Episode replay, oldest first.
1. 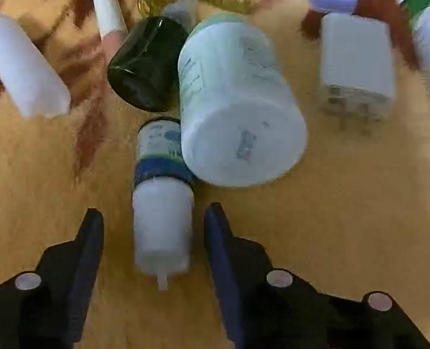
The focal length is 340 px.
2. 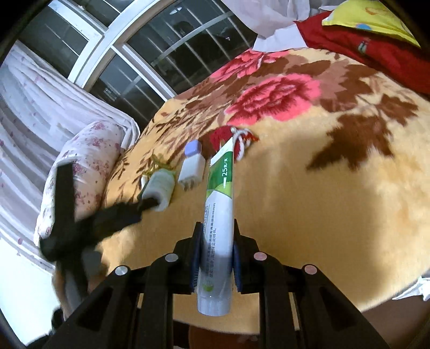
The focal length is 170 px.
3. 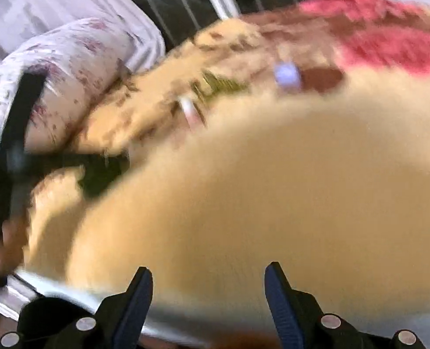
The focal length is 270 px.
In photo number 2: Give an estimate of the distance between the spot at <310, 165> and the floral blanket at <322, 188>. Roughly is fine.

3 cm

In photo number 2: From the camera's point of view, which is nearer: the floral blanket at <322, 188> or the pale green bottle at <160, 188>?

the floral blanket

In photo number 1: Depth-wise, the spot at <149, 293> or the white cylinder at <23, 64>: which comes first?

the spot at <149, 293>

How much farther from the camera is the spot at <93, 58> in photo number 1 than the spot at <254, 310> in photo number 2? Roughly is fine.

10 cm

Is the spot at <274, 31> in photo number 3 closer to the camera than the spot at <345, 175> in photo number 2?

no

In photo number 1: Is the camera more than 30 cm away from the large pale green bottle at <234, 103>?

no

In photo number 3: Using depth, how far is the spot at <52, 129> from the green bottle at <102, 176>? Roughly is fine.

32 cm

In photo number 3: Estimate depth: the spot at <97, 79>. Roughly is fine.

61 cm

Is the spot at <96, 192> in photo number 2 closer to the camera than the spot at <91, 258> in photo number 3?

no

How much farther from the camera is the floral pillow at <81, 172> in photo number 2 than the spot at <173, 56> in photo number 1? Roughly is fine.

29 cm

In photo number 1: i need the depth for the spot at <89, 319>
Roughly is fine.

11 cm

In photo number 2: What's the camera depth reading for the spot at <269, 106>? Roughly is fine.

26 cm

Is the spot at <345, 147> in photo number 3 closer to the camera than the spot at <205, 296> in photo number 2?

no

